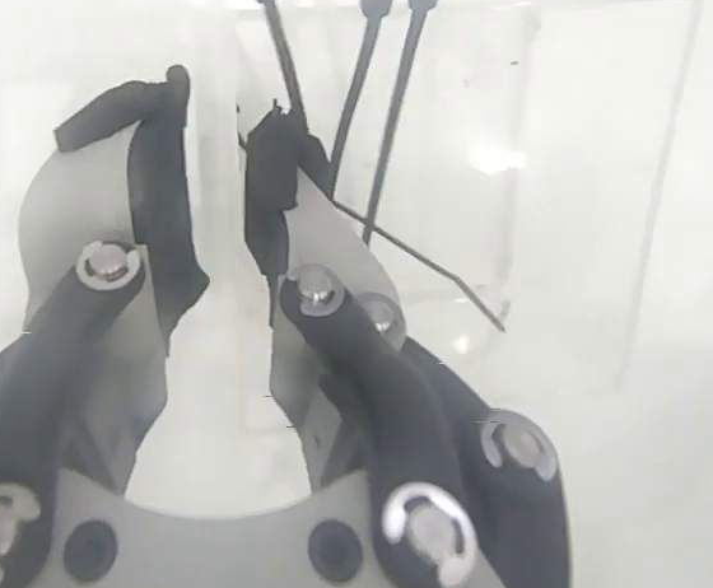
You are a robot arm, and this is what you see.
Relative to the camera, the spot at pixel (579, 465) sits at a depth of 246 mm.
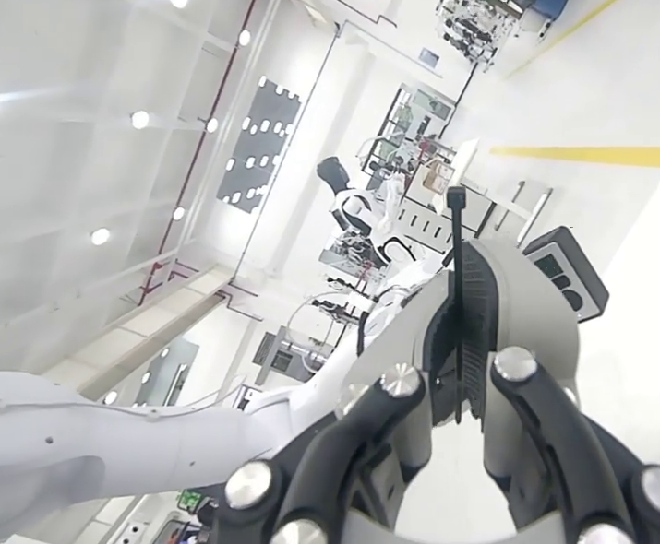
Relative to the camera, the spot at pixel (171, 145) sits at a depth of 6956 mm.
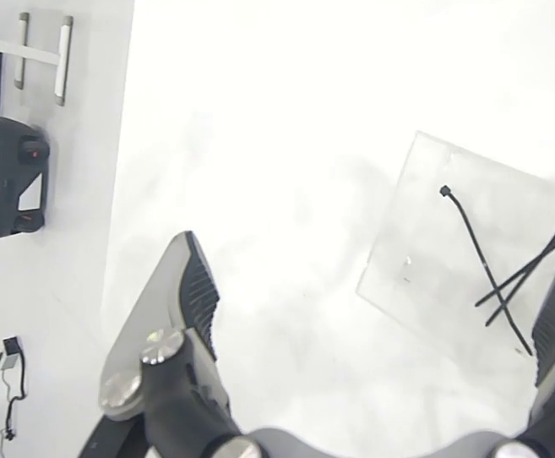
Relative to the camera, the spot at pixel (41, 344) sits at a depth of 2926 mm.
